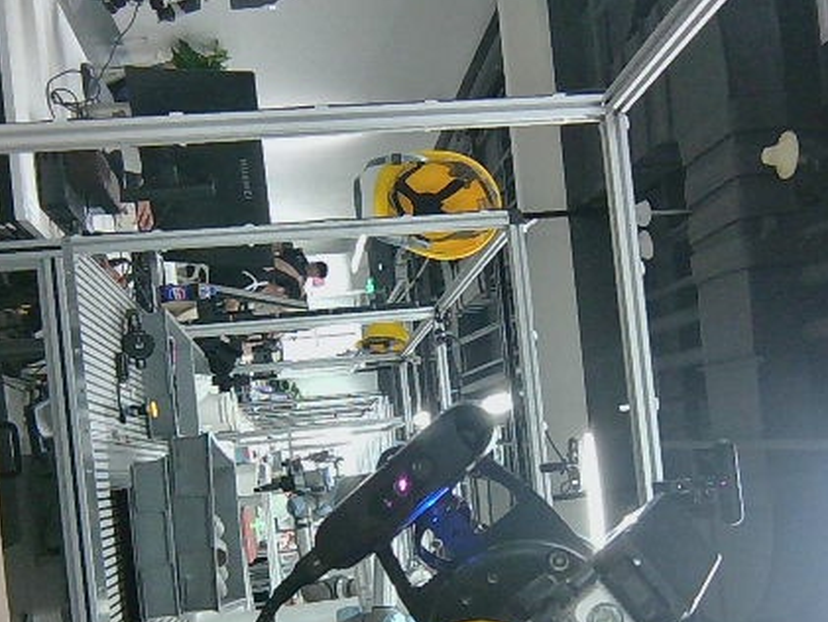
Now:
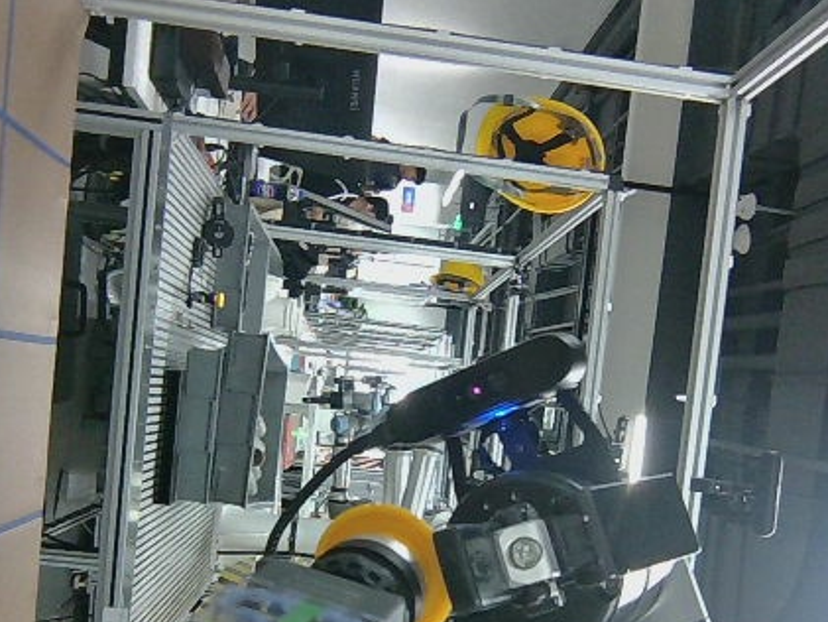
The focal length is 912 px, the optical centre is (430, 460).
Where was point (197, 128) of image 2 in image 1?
[98, 247]
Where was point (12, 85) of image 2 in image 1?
out of view
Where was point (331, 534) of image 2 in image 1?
moved
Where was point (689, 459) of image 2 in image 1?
[646, 466]
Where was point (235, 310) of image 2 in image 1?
[169, 416]
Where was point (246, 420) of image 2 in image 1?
[203, 523]
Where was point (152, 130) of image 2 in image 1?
[53, 258]
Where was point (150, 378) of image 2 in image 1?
[98, 502]
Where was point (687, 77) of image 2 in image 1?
[561, 103]
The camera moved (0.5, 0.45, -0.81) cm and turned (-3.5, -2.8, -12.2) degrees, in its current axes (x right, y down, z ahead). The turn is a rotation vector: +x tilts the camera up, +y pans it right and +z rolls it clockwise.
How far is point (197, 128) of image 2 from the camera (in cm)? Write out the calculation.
In image 1: (98, 247)
Lens distortion: small
Corrected for the turn = (98, 247) rotated by (3.5, 2.8, 12.2) degrees = (200, 130)
Disparity in x = 200 − 197 = 3 px, too small to triangulate
Depth ≈ 184.3 cm
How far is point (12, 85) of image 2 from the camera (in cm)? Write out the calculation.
In image 1: out of view, so can't triangulate
Depth ≈ 102.1 cm
